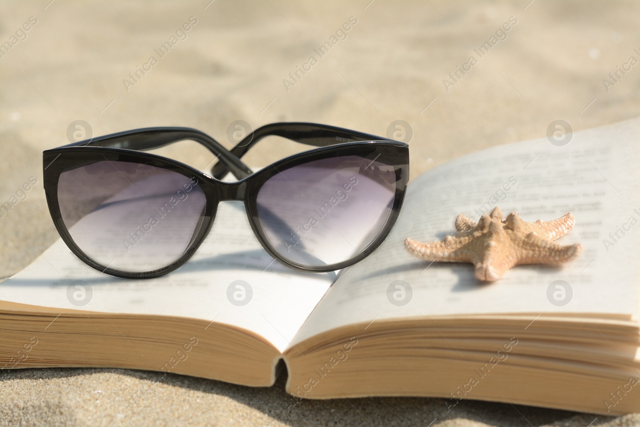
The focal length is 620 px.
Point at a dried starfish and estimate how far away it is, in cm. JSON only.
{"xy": [501, 243], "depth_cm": 21.3}
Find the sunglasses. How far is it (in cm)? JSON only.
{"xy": [186, 199], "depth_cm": 25.5}
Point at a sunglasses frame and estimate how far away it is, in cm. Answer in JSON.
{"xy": [217, 187], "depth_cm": 25.0}
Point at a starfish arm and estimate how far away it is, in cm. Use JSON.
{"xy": [437, 251], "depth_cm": 21.9}
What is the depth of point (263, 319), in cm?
21.7
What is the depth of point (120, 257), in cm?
25.4
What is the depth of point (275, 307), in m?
0.224
